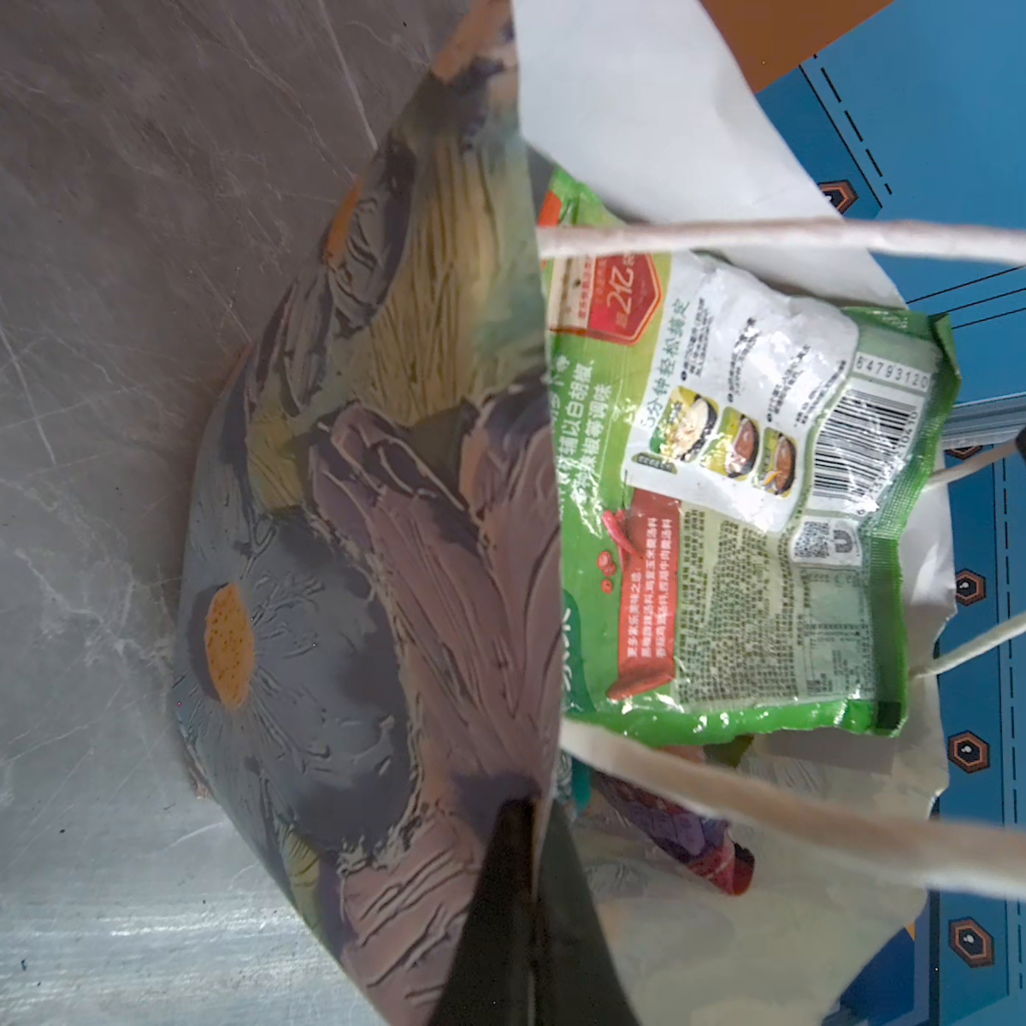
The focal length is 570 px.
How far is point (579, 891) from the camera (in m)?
0.073
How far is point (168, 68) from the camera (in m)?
0.280
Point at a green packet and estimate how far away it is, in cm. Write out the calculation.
Pixel: (749, 411)
Endpoints: (748, 274), (771, 730)
Span in pixels = √((771 − 748)² + (730 − 274)²) = 457 px
Real span ≈ 12.3 cm
Distance = focal length × real span ÷ span in pixels = 570 × 12.3 ÷ 457 = 15.3 cm
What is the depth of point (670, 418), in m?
0.143
